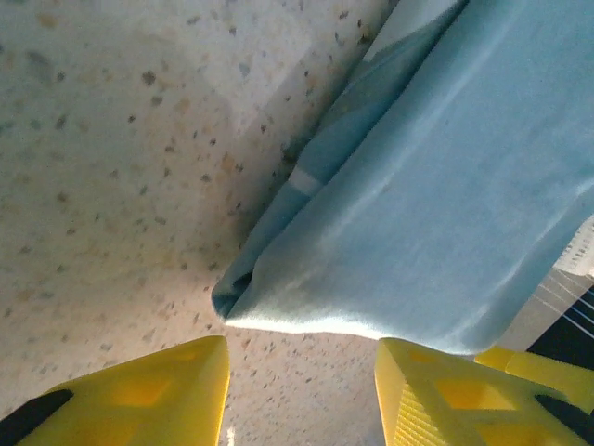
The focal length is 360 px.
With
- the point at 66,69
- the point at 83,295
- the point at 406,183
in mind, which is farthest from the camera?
the point at 406,183

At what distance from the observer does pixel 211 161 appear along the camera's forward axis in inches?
3.34

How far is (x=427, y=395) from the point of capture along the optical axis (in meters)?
0.06

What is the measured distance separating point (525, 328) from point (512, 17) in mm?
467

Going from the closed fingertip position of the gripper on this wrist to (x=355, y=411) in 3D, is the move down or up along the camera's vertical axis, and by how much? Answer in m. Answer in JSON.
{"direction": "down", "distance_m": 0.106}

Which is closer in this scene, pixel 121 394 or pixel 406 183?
pixel 121 394

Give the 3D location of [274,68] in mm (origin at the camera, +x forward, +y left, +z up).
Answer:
(80, 5, 34)

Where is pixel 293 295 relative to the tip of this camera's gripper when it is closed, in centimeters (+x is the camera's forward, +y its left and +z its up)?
(1.2, 0.2, 1.3)

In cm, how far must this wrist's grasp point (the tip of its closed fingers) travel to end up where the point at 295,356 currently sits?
7.6

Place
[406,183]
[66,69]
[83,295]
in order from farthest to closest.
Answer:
[406,183] > [83,295] > [66,69]

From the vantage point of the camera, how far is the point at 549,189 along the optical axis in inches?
6.06

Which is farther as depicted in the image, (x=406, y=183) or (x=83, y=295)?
(x=406, y=183)

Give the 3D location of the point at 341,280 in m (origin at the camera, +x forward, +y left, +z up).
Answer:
(0.114, -0.014, -0.018)

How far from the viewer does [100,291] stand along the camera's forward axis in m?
0.09

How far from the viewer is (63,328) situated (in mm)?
90

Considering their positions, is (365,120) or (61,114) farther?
(365,120)

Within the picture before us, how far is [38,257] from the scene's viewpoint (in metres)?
0.08

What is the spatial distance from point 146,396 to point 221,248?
4.2 cm

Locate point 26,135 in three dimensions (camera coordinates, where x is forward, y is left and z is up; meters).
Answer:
(0.063, 0.048, 0.015)

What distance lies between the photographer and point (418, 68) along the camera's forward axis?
9.3 centimetres

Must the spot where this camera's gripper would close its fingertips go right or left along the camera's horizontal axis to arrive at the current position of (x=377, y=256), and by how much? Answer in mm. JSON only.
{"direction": "right", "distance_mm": 25}

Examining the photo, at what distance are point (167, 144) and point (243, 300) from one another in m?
0.05

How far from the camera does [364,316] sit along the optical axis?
131 millimetres

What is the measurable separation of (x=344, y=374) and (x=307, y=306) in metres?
0.12

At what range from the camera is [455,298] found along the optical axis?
0.528ft

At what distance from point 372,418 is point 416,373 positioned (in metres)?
0.28

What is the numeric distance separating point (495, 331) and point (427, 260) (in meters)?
0.10
